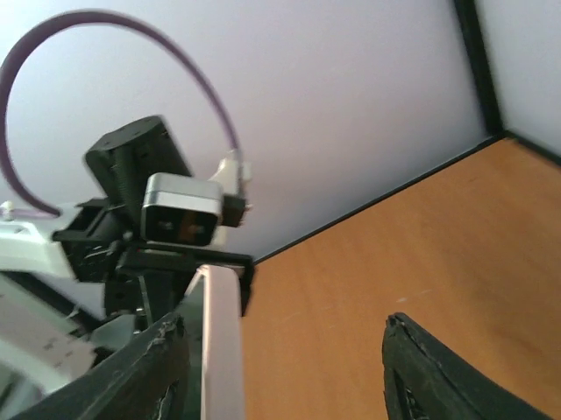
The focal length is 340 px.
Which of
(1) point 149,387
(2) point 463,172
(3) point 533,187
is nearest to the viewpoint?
(1) point 149,387

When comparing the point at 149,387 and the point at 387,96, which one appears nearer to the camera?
the point at 149,387

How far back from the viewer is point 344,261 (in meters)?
0.589

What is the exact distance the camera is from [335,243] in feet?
2.081

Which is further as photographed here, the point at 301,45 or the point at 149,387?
the point at 301,45

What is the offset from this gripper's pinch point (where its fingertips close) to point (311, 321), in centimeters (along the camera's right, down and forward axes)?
(4.7, 14.3, 43.4)

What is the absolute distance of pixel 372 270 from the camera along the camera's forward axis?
0.542 m

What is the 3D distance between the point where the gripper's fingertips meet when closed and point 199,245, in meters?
0.133

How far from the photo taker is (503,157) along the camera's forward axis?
0.569m

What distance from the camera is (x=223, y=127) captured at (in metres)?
0.633

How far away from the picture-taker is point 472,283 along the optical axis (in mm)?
438

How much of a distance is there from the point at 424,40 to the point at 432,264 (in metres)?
0.384

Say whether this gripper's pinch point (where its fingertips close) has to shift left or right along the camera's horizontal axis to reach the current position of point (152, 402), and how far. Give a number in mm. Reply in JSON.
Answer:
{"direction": "left", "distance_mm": 30}

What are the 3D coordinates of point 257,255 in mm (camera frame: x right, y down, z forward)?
(-54, 112, 805)

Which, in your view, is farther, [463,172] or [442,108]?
[442,108]

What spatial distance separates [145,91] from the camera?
58.3cm

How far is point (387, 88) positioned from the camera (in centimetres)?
62.5

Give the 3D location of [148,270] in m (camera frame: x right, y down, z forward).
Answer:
(-0.082, 0.039, 0.213)

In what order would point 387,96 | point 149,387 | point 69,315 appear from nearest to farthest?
point 149,387
point 387,96
point 69,315

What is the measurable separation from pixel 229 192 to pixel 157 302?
0.079 metres

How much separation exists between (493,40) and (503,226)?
30.9 cm

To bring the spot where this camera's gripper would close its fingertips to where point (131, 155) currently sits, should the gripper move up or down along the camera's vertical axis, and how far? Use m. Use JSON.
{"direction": "up", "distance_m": 0.072}

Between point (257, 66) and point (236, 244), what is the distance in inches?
15.17

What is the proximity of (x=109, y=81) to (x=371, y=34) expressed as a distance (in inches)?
17.56

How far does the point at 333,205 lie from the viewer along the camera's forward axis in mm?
750

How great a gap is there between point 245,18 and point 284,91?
0.131 metres

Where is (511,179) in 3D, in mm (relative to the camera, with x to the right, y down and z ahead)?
(358, -44, 525)
